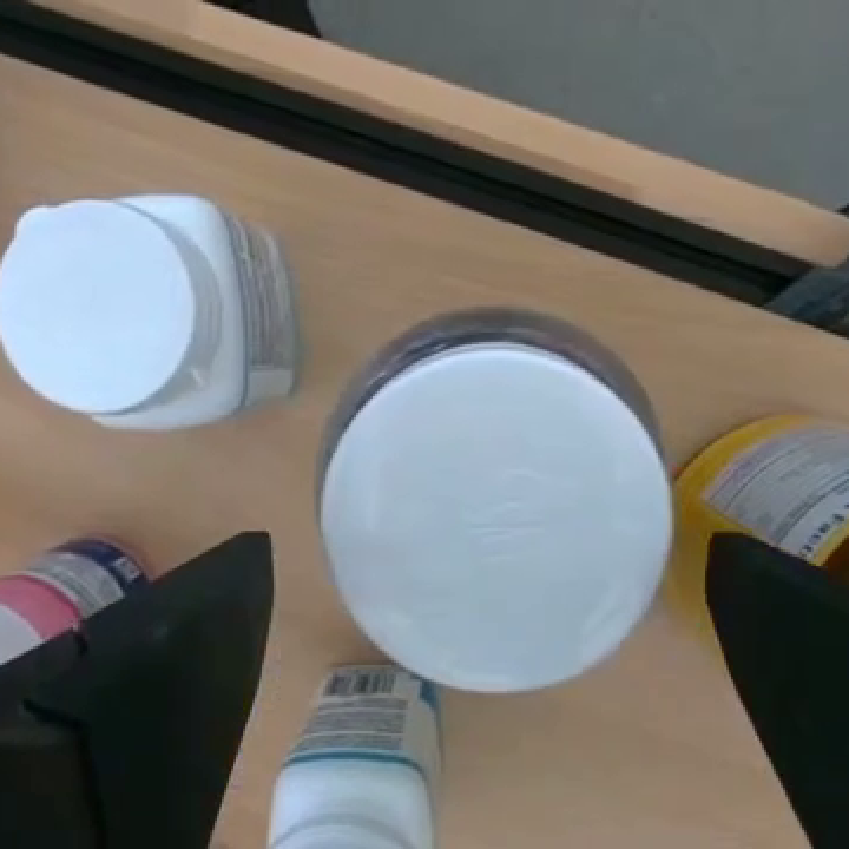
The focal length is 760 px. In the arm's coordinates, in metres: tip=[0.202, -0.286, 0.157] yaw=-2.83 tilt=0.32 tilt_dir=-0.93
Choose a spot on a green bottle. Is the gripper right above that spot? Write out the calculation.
Green bottle: at (498, 512)
Going straight down, the gripper lands at: (498, 559)
Error right in the picture ≈ 0.000 m
Error up in the picture ≈ 0.007 m
Picture right, in the arm's axes = (cos(yaw), sin(yaw)) = (cos(-2.83), sin(-2.83)) = (-0.952, -0.307)
Picture up, in the arm's axes = (-sin(yaw), cos(yaw)) = (0.307, -0.952)
Move = error right · picture right + error up · picture up = 0.000 · (-0.952, -0.307) + 0.007 · (0.307, -0.952) = (0.002, -0.007) m
Goal = tip + move = (0.202, -0.286) + (0.002, -0.007) = (0.204, -0.293) m
Length of the move = √(0.002² + (-0.007)²) = 0.007 m
Lined up (within 0.02 m)? 0.007 < 0.02, so yes
